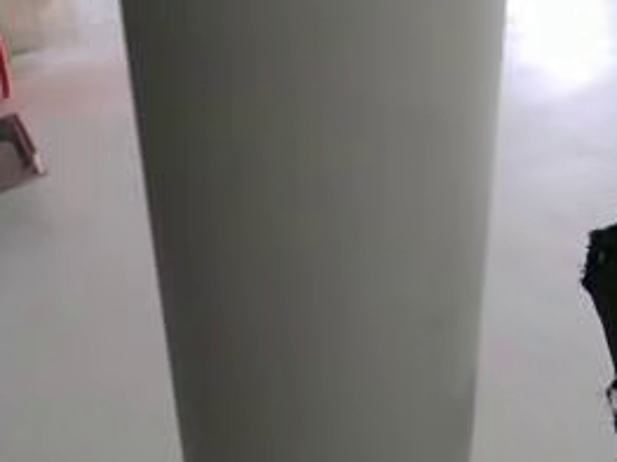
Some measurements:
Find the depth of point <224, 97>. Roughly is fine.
About 8cm from the camera.
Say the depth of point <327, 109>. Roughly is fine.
Looks like 8cm.
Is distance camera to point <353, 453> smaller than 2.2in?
no
